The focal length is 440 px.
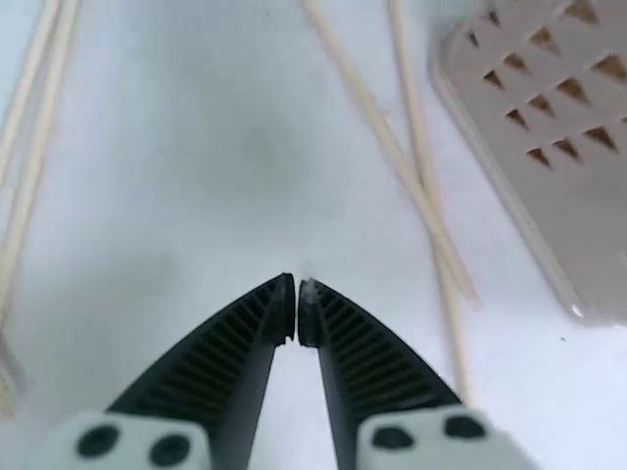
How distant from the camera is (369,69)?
0.638 ft

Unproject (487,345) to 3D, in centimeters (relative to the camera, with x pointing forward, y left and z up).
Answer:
(19.1, -7.7, -5.0)

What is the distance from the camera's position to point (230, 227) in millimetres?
186

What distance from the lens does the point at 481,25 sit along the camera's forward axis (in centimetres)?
13.4

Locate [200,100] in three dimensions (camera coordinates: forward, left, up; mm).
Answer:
(187, 45, 54)

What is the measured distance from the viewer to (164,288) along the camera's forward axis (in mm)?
183

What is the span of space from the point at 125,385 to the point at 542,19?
188 millimetres

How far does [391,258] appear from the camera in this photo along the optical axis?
0.190 meters

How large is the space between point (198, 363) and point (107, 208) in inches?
4.41

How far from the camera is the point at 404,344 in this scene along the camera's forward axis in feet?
0.334

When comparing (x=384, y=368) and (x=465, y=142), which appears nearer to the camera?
(x=384, y=368)

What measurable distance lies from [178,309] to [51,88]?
10.6 centimetres

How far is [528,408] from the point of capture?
19.1 cm

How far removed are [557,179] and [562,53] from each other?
1.79 inches

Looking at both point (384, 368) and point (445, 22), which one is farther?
point (445, 22)

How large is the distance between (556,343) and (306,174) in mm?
130

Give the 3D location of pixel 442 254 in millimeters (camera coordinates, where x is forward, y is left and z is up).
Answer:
(191, -58, -11)

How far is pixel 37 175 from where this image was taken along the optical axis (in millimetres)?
183

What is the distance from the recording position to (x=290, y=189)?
189 mm

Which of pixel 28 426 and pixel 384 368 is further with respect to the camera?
pixel 28 426

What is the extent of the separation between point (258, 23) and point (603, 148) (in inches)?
5.67
